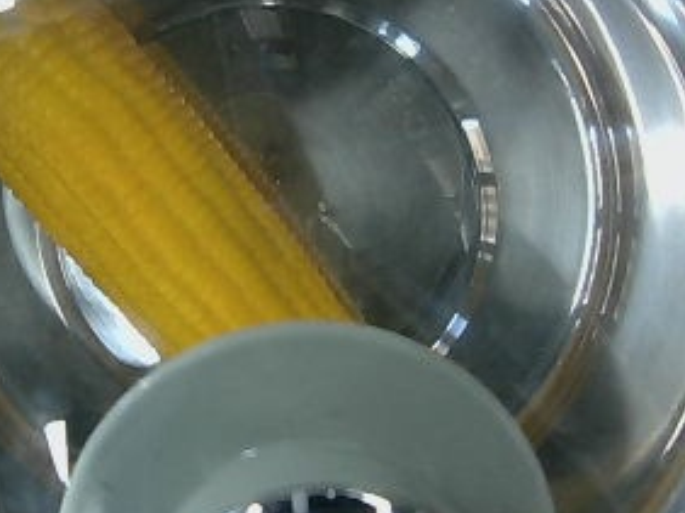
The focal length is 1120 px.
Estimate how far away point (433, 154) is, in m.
0.323
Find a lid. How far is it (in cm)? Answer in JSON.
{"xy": [591, 122], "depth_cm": 28.8}
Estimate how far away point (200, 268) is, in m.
0.277
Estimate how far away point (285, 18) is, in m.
0.301
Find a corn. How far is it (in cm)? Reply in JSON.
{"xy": [57, 93], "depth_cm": 26.8}
